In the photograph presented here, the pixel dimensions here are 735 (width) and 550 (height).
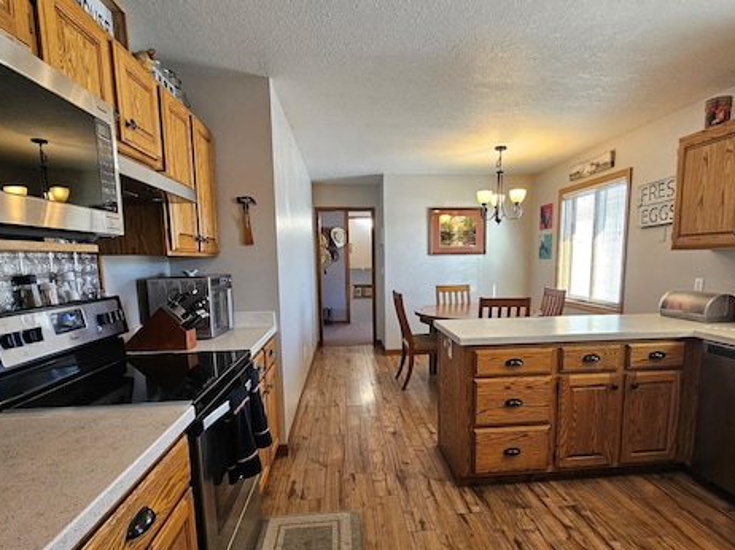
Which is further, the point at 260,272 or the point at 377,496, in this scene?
the point at 260,272

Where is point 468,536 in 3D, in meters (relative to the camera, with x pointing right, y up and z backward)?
(0.48, -1.24, -1.82)

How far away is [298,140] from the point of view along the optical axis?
3.98 m

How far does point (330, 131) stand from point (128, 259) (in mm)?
2081

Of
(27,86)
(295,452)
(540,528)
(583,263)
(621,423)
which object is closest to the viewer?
(27,86)

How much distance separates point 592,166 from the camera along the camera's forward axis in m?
4.18

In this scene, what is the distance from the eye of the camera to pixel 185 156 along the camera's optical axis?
7.32 feet

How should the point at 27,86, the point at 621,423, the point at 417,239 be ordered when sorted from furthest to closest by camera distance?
the point at 417,239
the point at 621,423
the point at 27,86

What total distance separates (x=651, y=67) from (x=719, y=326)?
1599mm

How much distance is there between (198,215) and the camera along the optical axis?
234 cm

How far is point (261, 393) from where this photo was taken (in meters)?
2.13

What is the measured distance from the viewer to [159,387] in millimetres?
1376

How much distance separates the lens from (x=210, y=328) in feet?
7.23

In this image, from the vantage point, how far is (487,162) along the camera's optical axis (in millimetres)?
4869

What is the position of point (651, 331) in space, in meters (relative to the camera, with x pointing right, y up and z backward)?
(1.62, -0.33, -2.24)

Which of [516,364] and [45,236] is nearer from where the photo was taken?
[45,236]

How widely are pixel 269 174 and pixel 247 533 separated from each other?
1990mm

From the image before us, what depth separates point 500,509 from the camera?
6.63 ft

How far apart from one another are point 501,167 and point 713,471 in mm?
3817

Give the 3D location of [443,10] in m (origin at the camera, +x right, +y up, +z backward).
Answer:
(0.35, 1.18, -1.93)

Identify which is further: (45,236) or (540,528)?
(540,528)

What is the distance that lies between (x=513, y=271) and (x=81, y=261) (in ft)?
16.3

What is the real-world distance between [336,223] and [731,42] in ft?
21.3
